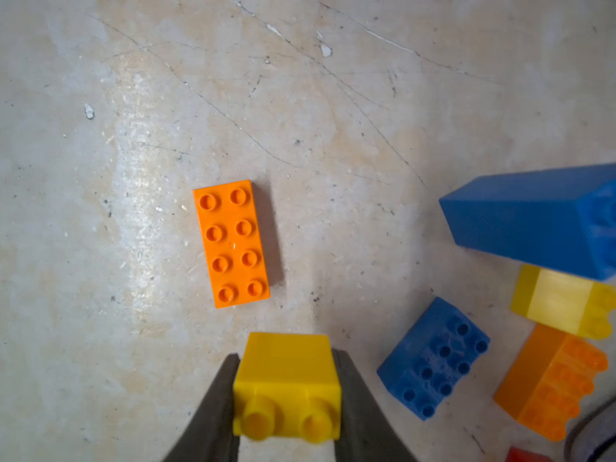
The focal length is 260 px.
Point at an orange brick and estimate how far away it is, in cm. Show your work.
Location: (225, 204)
Opposite edges: (221, 185), (243, 303)
Apparent size = √((243 − 221)² + (303 − 185)²) = 120 px
True size ≈ 6.3 cm
Distance from the camera = focal length × true size / apparent size = 260 × 6.3 / 120 = 13.7 cm
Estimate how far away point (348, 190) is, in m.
0.166
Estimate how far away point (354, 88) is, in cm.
16.0
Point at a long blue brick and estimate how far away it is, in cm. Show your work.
Location: (433, 357)
Opposite edges: (398, 399), (466, 317)
Apparent size = √((466 − 398)² + (399 − 317)²) = 107 px
True size ≈ 6.2 cm
Distance from the camera = focal length × true size / apparent size = 260 × 6.2 / 107 = 15.1 cm
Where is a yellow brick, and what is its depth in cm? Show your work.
Location: (287, 384)
Opposite edges: (233, 385), (340, 389)
Apparent size = √((340 − 233)² + (389 − 385)²) = 107 px
True size ≈ 3.1 cm
Distance from the camera = focal length × true size / apparent size = 260 × 3.1 / 107 = 7.5 cm
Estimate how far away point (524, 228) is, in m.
0.117
